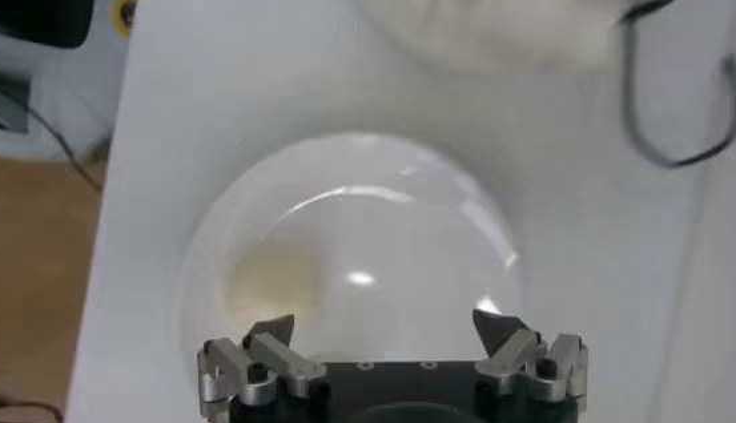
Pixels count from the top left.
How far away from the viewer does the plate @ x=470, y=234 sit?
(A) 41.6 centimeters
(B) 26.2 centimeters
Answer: (A)
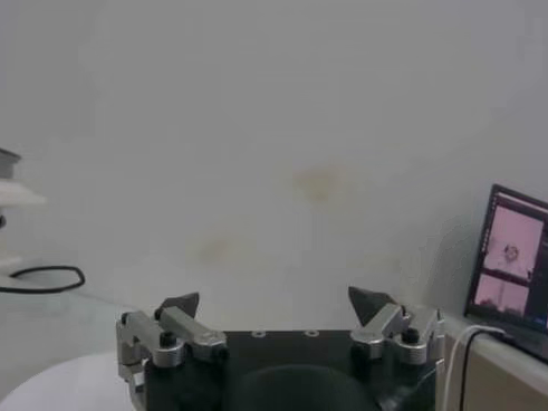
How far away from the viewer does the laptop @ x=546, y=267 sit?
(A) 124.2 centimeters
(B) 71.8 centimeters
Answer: (B)
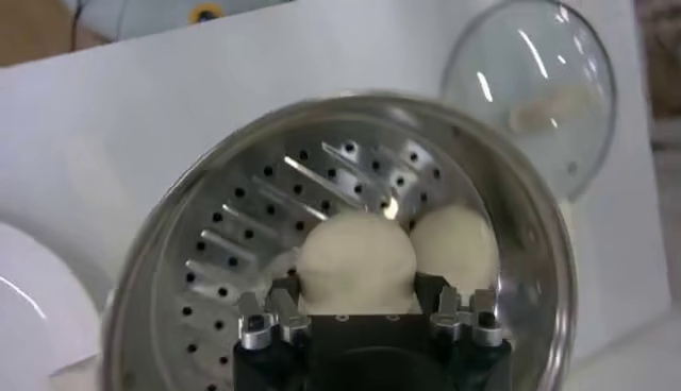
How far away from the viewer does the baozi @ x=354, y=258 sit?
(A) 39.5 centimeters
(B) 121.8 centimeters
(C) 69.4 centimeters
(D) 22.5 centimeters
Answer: (D)
